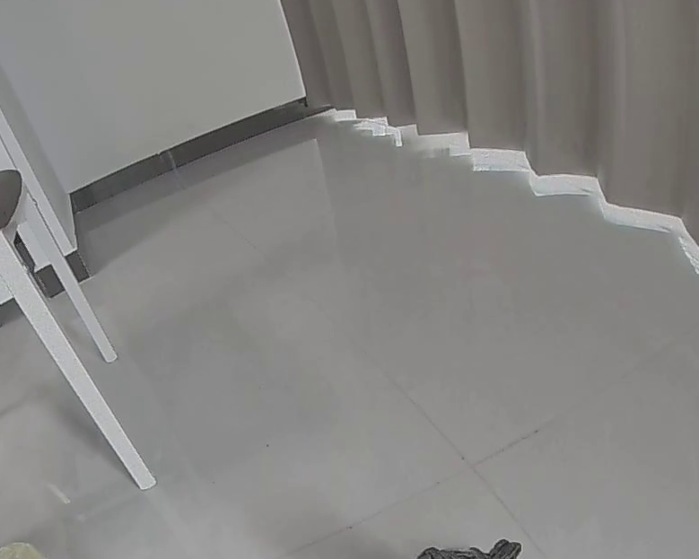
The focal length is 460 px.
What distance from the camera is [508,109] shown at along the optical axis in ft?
4.419

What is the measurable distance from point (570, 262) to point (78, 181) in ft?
5.926

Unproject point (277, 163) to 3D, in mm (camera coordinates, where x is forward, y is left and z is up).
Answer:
(1763, 245, 428)

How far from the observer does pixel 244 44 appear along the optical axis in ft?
6.481

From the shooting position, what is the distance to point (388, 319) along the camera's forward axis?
871 mm

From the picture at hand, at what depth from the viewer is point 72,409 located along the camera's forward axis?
2.482ft

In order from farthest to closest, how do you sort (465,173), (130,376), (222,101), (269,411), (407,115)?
(222,101), (407,115), (465,173), (130,376), (269,411)

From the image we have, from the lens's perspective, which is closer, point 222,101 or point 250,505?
point 250,505

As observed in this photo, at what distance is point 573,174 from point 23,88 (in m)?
1.887

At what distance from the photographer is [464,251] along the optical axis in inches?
41.02

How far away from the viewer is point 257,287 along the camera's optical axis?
103.2cm

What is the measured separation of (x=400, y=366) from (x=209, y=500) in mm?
366

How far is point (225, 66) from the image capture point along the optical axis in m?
1.966

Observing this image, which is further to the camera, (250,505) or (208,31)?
(208,31)

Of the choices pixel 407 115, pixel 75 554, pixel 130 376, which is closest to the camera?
pixel 75 554

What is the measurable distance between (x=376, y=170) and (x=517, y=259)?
2.160ft

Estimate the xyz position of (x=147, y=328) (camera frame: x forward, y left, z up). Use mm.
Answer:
(962, 435, -95)

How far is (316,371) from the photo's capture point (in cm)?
77.3

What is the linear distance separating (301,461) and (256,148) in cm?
164.8

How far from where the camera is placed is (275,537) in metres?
0.514

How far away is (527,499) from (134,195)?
1.820 meters

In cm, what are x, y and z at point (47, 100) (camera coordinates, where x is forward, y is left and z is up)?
(163.9, 112.6, 80.6)
